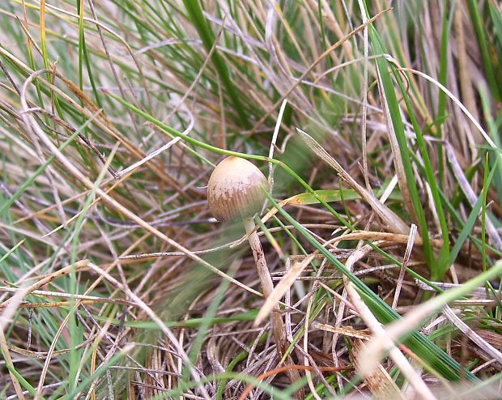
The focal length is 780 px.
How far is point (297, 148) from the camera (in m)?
0.241
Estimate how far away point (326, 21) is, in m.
0.237
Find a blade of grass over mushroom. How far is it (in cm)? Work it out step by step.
Pixel: (227, 152)
Endpoints: (108, 94), (351, 227)
Apparent size = sqrt((351 - 108)^2 + (227 - 94)^2) = 277 px
Real size: about 6.5 cm
Depth = focal length * real size / apparent size = 780 * 6.5 / 277 = 18.3 cm
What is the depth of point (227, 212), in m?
0.175
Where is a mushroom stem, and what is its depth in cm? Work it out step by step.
Pixel: (266, 292)
Endpoints: (247, 218), (299, 396)
Apparent size = sqrt((299 - 247)^2 + (396 - 218)^2) = 185 px
Real size: about 4.4 cm
Depth = focal length * real size / apparent size = 780 * 4.4 / 185 = 18.6 cm
